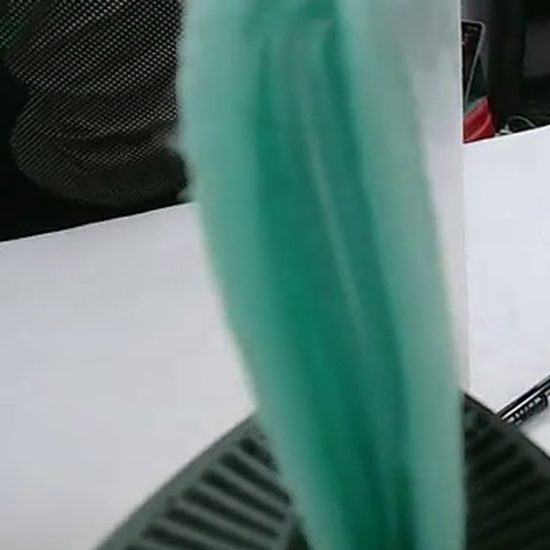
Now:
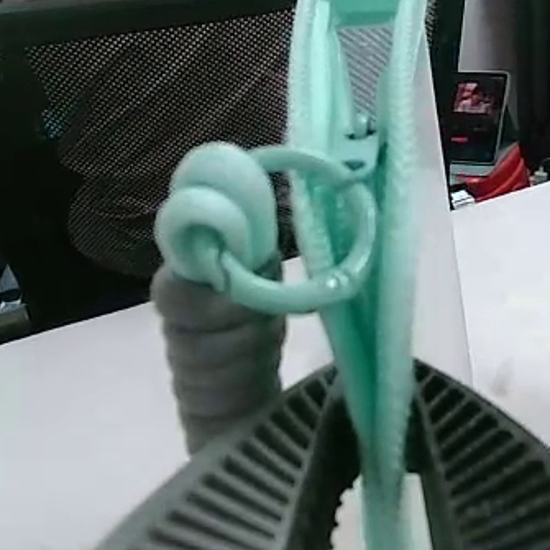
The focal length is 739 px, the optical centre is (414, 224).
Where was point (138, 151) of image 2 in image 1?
[91, 69]
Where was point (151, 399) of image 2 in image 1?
[89, 328]
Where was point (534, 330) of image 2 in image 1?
[497, 284]
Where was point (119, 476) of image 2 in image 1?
[48, 406]
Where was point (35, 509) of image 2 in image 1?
out of view
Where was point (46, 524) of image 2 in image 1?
out of view
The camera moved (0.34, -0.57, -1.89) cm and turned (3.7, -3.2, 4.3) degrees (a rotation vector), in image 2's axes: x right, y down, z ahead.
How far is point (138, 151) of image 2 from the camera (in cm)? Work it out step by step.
In image 1: (91, 69)
Lens distortion: small
Corrected for the turn = (91, 69) rotated by (-3.7, 3.2, -4.3) degrees = (133, 143)
Parallax in y = 143 - 151 = -8 px, too small to triangulate
Depth by eye ≈ 72.4 cm
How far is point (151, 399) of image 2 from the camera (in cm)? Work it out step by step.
In image 1: (89, 328)
Lens distortion: small
Corrected for the turn = (89, 328) rotated by (-3.7, 3.2, -4.3) degrees = (144, 397)
Parallax in x = 144 - 151 = -7 px, too small to triangulate
Depth by eye ≈ 38.4 cm
